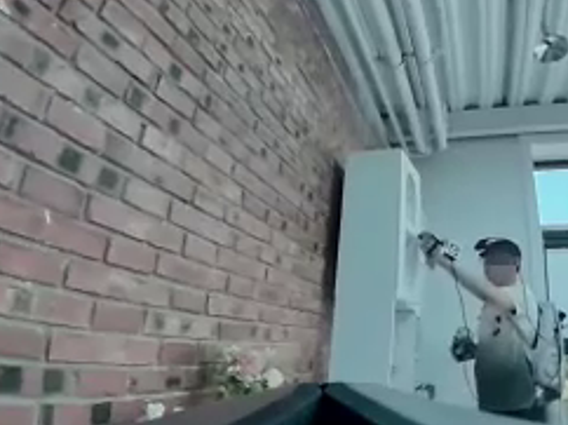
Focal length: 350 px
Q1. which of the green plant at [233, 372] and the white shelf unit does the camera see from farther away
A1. The white shelf unit.

